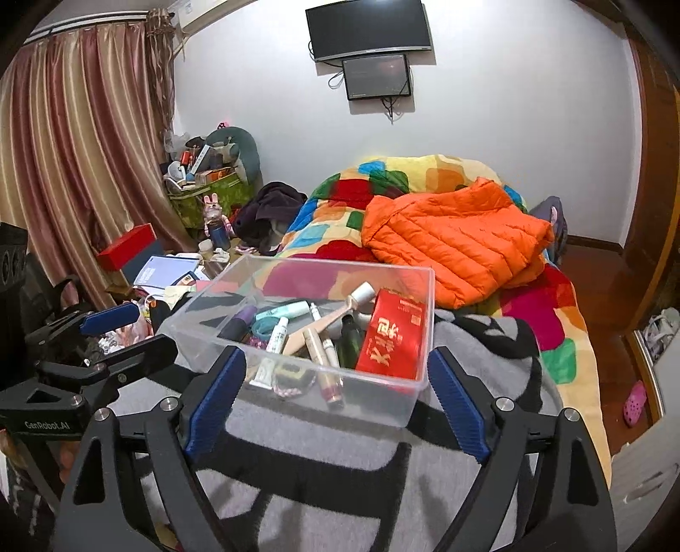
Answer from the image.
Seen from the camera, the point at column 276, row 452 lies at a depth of 18.7 cm.
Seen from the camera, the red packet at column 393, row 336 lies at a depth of 24.9 cm.
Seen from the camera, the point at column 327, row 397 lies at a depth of 20.3 cm.
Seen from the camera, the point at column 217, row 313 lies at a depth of 30.8 cm.
